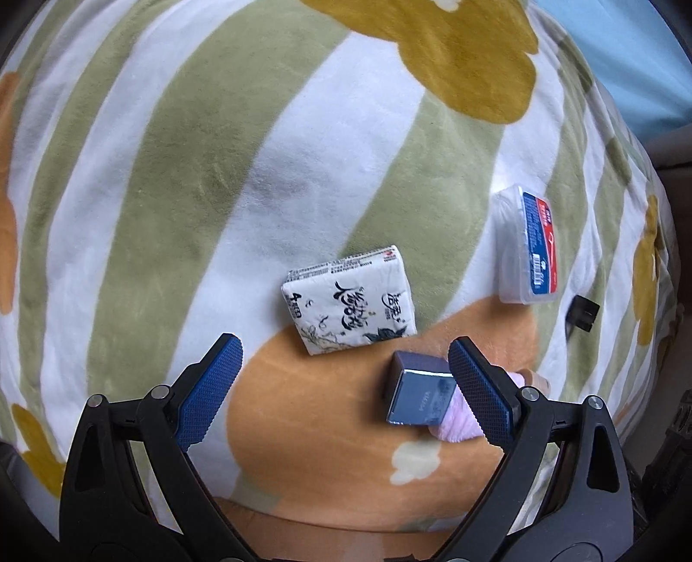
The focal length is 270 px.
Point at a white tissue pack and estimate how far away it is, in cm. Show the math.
Pixel: (347, 302)
Opposite edges: (292, 318), (409, 288)
Size in pixels = √((409 - 292)² + (318 - 288)²) = 121 px
True size ≈ 6.3 cm
Distance = focal length · true size / size in pixels = 270 · 6.3 / 121 = 14.1 cm
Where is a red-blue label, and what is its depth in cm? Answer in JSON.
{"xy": [527, 251], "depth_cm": 14.6}
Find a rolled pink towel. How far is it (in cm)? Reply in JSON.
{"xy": [459, 422], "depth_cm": 14.8}
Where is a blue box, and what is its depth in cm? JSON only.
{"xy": [421, 394], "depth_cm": 14.2}
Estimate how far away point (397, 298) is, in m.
0.13
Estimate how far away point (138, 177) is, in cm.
11.5
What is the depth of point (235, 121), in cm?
12.3
